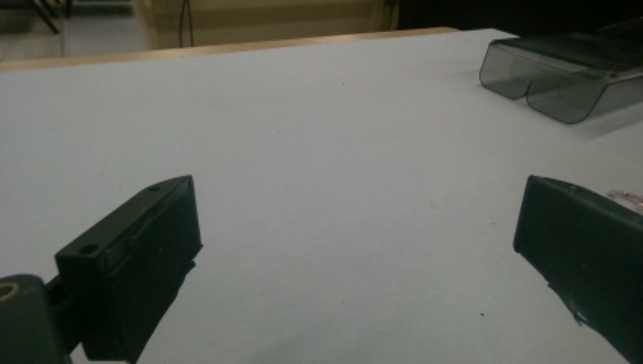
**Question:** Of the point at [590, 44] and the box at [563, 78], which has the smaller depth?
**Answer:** the box at [563, 78]

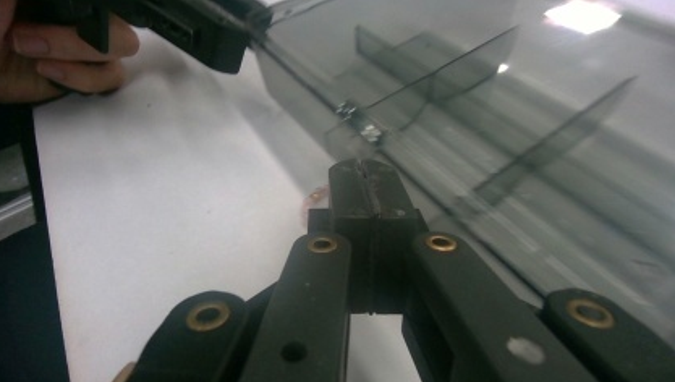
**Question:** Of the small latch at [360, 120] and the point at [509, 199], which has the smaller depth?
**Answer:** the small latch at [360, 120]

